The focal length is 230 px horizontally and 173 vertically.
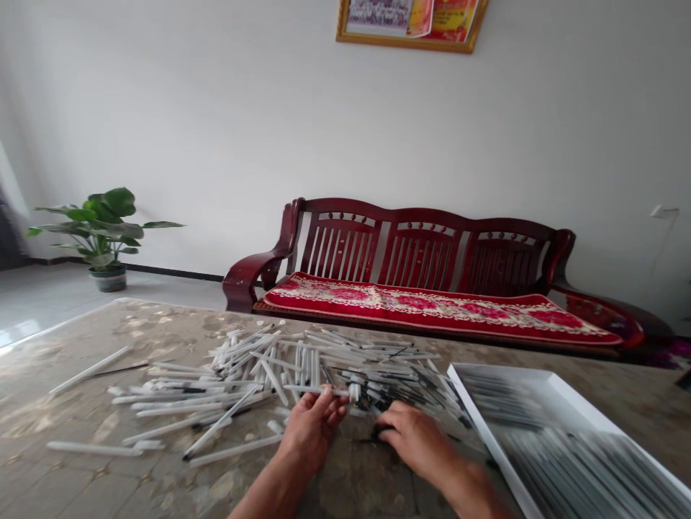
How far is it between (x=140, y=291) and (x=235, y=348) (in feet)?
5.341

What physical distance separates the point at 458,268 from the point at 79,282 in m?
2.424

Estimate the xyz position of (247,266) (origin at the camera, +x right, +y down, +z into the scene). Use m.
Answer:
(-0.404, 0.040, 0.954)

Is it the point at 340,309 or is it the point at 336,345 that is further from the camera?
the point at 340,309

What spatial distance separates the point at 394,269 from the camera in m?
1.412

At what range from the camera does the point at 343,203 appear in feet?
4.454

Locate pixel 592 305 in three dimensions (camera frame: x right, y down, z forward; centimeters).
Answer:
(124.2, 30.9, 110.4)

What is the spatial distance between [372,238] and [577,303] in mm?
1212

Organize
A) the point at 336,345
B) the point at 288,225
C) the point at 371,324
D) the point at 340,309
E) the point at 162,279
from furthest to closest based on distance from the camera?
the point at 162,279 → the point at 288,225 → the point at 340,309 → the point at 371,324 → the point at 336,345

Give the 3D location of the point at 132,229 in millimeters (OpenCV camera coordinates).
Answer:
(-1136, -211, 1243)

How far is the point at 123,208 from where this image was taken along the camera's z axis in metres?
1.405

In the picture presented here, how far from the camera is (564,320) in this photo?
44.75 inches

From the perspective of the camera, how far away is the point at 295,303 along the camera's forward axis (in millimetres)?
982

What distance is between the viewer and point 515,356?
0.618 m

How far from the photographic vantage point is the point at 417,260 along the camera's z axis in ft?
4.591

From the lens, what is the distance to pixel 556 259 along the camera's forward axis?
4.345 feet

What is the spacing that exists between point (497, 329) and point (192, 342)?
3.674ft

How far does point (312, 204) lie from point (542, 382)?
1.368 m

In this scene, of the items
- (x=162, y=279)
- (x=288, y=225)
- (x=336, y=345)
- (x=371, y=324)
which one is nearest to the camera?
(x=336, y=345)

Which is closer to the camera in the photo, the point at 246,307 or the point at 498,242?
the point at 246,307

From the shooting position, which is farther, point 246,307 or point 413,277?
point 413,277

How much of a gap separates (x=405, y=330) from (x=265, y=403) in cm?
58.3

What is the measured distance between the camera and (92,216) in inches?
51.51
